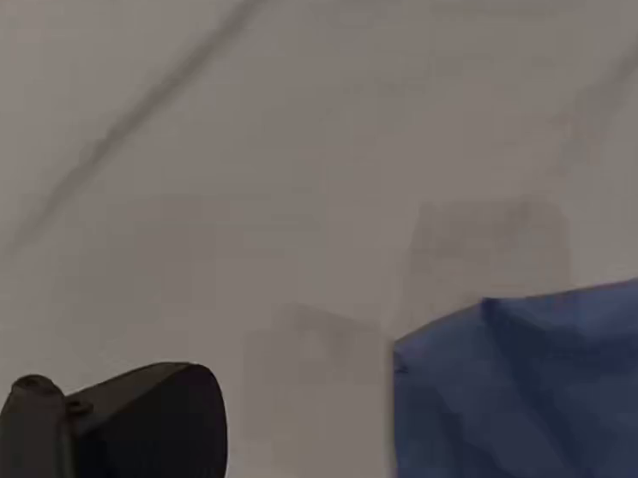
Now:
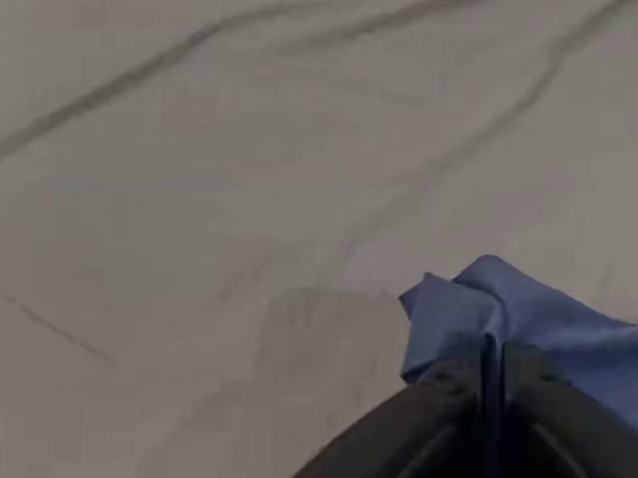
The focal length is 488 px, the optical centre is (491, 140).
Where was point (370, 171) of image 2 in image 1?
[510, 123]
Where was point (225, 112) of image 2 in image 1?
[294, 91]
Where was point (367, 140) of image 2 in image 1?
[494, 80]
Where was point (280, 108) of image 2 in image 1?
[366, 66]
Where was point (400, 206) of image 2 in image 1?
[565, 165]
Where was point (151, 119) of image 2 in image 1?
[205, 127]
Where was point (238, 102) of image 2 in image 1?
[310, 73]
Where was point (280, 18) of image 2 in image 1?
out of view
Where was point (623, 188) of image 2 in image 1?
out of view
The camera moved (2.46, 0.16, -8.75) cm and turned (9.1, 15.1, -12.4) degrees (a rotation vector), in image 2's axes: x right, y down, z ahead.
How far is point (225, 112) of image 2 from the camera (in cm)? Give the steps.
Same point in image 1: (294, 91)
Lens distortion: too large to triangulate
Estimated depth ≈ 27.4 cm
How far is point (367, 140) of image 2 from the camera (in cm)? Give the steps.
Same point in image 1: (494, 80)
Lens distortion: small
Corrected for the turn = (494, 80) rotated by (-9.1, -15.1, 12.4) degrees = (369, 145)
Disparity in y = 145 - 140 = 5 px, too small to triangulate
Estimated depth ≈ 28.6 cm
